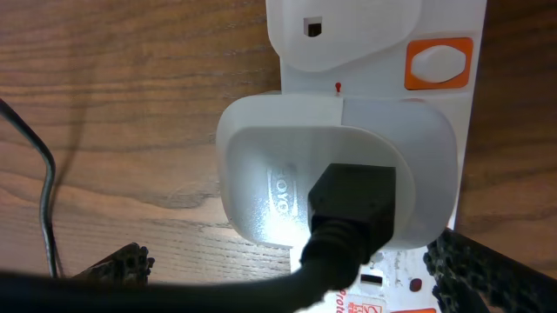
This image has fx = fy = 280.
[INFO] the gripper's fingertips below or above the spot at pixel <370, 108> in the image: below
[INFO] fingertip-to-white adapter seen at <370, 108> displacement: 2 centimeters right; 5 centimeters up; 0 centimeters back
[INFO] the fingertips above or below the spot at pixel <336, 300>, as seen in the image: above
